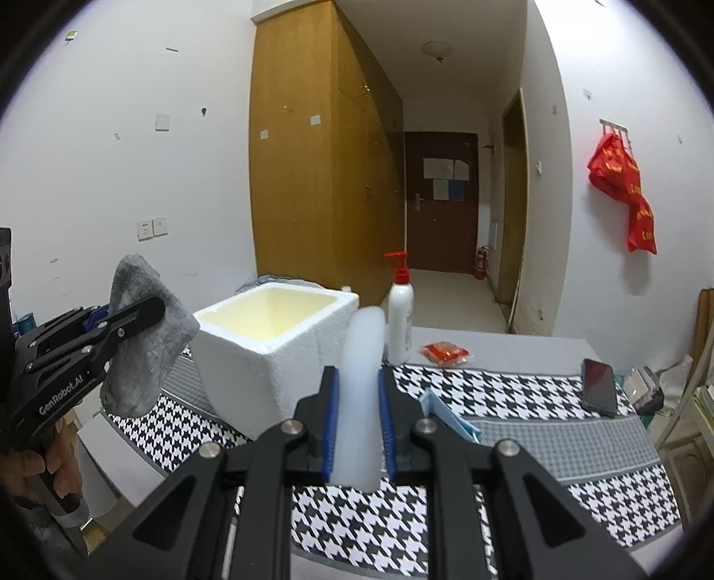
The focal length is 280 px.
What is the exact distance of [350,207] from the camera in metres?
1.714

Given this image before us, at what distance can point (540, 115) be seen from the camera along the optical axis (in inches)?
44.30

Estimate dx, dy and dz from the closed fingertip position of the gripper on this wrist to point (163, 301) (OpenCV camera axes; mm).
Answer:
(-128, -38, 17)

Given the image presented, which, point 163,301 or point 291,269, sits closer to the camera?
point 163,301

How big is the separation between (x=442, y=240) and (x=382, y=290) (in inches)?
60.36

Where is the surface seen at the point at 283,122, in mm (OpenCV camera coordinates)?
(-445, -1089, 1341)

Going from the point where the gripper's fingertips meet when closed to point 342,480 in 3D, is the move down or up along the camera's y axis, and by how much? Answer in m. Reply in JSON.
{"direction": "down", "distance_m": 0.034}

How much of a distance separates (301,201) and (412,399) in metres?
1.578

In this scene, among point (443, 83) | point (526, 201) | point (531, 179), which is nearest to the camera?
point (531, 179)

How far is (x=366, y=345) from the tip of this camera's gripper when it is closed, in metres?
0.017

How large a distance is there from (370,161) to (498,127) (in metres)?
1.721

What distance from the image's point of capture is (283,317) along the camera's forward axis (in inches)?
16.72

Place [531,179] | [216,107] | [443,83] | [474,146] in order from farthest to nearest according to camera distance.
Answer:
1. [474,146]
2. [443,83]
3. [531,179]
4. [216,107]

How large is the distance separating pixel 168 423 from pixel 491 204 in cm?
382.6

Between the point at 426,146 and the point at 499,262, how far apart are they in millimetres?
1945

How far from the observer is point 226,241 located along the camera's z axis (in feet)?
4.775

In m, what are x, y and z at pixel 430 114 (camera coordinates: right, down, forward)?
(1.027, -2.670, 3.082)

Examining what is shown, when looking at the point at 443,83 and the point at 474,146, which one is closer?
the point at 443,83

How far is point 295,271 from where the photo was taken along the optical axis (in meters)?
1.684

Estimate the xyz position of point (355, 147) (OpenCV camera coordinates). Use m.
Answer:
(-0.014, -1.069, 1.660)

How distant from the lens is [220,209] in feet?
4.465

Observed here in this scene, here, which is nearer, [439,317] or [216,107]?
[216,107]

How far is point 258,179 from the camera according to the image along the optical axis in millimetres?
1531

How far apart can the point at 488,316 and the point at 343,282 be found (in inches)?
60.57

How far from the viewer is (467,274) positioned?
3772 millimetres

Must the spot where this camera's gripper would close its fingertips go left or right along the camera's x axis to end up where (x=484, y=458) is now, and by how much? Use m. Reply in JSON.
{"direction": "right", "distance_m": 0.038}

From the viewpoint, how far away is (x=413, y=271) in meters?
3.874
